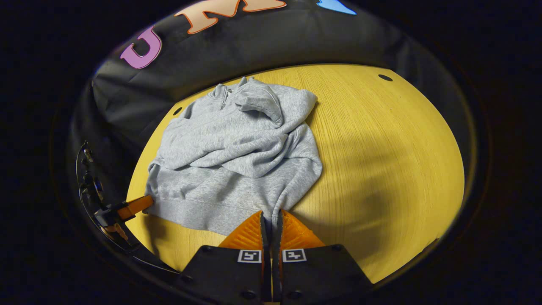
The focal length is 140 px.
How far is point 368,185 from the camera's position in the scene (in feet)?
0.489

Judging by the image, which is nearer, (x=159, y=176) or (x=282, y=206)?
(x=282, y=206)

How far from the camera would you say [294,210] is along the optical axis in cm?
16.3

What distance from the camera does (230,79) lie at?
475 millimetres

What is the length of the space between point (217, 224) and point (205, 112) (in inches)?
12.81

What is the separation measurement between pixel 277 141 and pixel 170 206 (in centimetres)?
24.3

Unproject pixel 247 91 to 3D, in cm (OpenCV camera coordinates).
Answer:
(-6.4, -19.2, 31.7)

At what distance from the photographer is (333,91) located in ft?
0.896

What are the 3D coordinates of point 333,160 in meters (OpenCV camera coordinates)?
(0.091, 0.008, 0.187)

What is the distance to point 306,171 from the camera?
173 millimetres

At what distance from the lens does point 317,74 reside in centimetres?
34.1

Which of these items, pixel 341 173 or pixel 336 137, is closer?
pixel 341 173

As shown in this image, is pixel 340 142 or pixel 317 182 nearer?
pixel 317 182

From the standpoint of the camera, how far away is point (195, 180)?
0.204 m

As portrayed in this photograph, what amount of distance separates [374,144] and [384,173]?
0.058 meters

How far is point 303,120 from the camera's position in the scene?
0.206 m

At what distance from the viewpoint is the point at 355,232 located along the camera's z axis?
0.121 metres

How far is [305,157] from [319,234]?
122 millimetres

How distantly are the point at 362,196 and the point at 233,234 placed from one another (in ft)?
0.533

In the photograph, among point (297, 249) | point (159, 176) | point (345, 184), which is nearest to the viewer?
point (297, 249)

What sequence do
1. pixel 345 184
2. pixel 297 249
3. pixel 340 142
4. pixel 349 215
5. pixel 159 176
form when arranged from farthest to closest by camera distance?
pixel 159 176, pixel 340 142, pixel 345 184, pixel 349 215, pixel 297 249

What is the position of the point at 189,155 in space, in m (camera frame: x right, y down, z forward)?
(-0.153, -0.001, 0.222)

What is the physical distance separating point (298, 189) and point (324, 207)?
0.045 m
